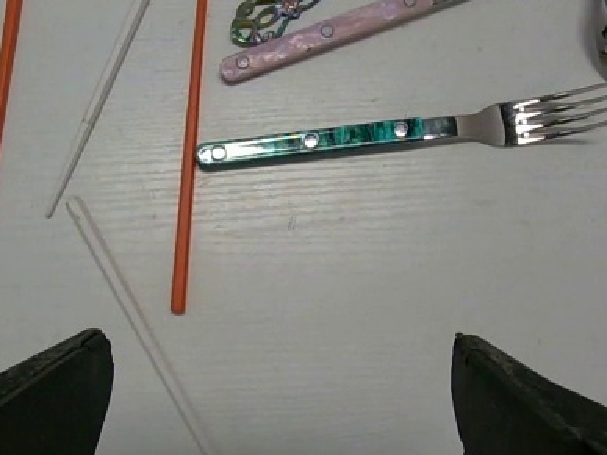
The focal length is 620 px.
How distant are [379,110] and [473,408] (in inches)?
8.79

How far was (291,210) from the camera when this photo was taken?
1.032ft

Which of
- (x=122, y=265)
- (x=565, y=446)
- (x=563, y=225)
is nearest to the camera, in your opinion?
(x=565, y=446)

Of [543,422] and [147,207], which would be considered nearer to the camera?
[543,422]

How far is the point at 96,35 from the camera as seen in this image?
12.40 inches

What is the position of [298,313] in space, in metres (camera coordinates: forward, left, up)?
(0.309, 0.003, -0.044)

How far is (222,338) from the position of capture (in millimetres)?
303

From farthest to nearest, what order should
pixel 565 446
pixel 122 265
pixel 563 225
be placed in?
pixel 563 225 → pixel 122 265 → pixel 565 446

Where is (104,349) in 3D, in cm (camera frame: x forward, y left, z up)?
(14.6, 4.8, -2.9)

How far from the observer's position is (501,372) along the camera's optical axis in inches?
4.37

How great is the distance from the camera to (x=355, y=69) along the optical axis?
1.075 feet

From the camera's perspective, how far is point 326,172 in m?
0.319

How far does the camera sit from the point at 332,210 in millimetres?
317

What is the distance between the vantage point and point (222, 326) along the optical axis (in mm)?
304

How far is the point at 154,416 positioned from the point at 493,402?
0.221 metres

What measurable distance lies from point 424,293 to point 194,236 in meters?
0.121

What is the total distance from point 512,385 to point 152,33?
0.894 ft

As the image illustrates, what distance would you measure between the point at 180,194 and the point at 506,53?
18.9cm

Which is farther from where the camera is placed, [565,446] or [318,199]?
[318,199]

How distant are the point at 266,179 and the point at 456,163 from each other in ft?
0.328

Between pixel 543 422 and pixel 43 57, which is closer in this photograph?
pixel 543 422

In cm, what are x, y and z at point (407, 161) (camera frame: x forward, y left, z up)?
(32.4, -5.4, 3.4)

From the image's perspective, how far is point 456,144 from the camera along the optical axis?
12.94 inches
